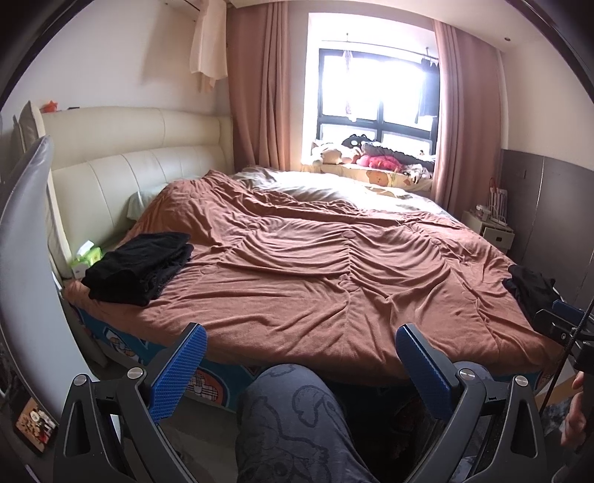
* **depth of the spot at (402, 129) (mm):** 2185
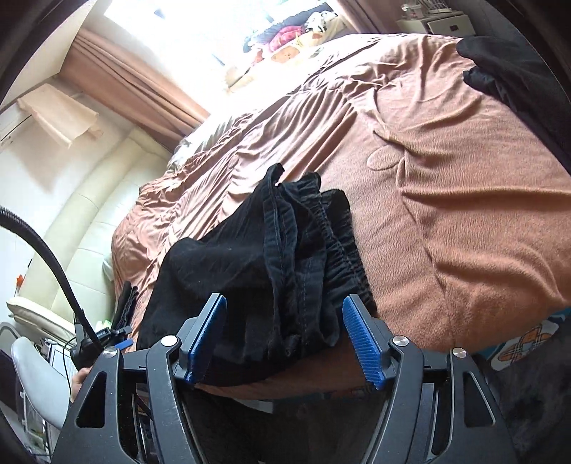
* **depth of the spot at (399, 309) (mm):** 167
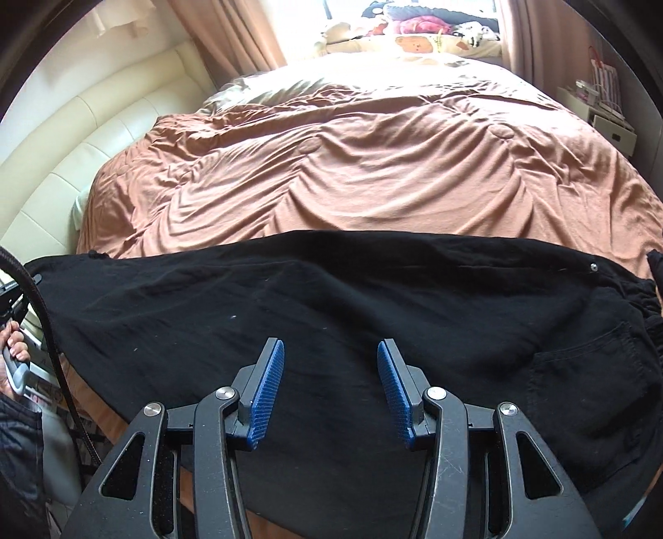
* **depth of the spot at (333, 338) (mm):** 166
